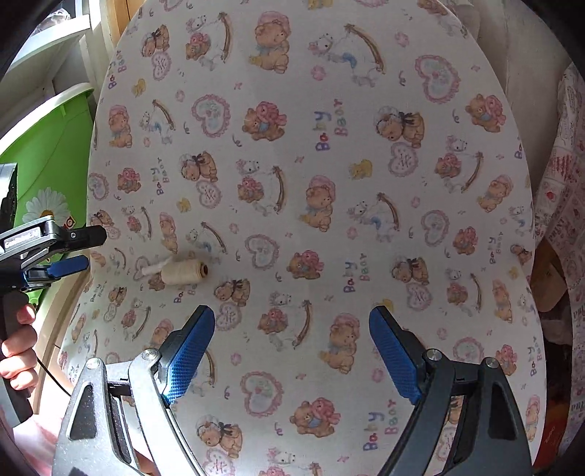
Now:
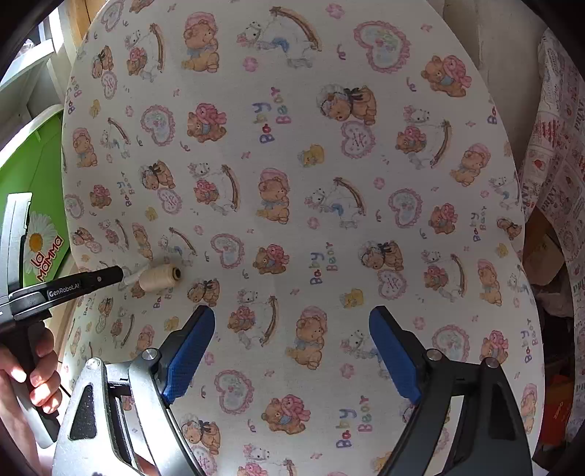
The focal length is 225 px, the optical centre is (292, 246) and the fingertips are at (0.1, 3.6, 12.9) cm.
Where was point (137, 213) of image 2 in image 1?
[168, 202]
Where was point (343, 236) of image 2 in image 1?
[377, 249]
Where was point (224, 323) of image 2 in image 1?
[254, 323]
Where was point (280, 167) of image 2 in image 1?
[330, 176]
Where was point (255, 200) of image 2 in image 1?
[299, 205]
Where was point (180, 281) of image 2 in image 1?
[207, 278]
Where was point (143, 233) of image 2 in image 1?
[171, 224]
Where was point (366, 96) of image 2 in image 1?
[417, 121]
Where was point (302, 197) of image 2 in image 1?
[345, 208]
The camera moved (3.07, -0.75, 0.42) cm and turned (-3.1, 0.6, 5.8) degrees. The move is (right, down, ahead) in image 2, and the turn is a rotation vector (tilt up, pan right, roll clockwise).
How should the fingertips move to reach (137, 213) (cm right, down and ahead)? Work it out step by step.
In image 1: (168, 202)
Lens distortion: too large to triangulate
Depth: about 19.7 cm
Right of the camera: about -16.5 cm
Down from the camera: about -3.6 cm
From the fingertips = (right, down, depth) - fingertips = (-16.5, -3.6, 19.7) - (0.1, 3.6, 12.9) = (-16.6, -7.2, 6.8) cm
Between the fingers? no
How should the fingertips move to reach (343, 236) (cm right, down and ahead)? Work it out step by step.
In image 1: (377, 249)
Lens distortion: too large to triangulate
Depth: about 19.2 cm
Right of the camera: about 4.5 cm
Down from the camera: about -0.9 cm
From the fingertips = (right, down, depth) - fingertips = (4.5, -0.9, 19.2) - (0.1, 3.6, 12.9) = (4.4, -4.5, 6.3) cm
Between the fingers? no
